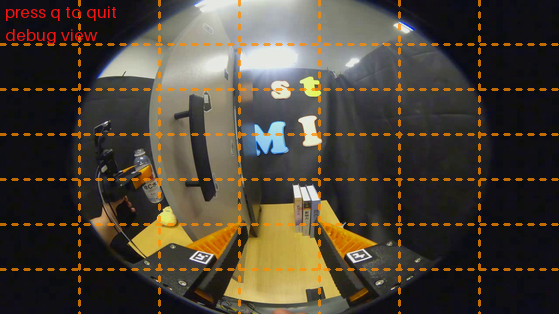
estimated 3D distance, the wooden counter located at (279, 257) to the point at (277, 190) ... 68cm
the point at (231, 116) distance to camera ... 42cm
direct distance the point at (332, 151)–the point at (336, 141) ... 11cm
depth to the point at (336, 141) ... 113cm
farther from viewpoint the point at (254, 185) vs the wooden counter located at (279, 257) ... the point at (254, 185)
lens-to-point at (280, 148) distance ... 112cm
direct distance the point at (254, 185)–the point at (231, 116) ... 38cm
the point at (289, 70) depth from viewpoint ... 127cm
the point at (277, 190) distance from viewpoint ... 112cm
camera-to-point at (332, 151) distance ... 118cm
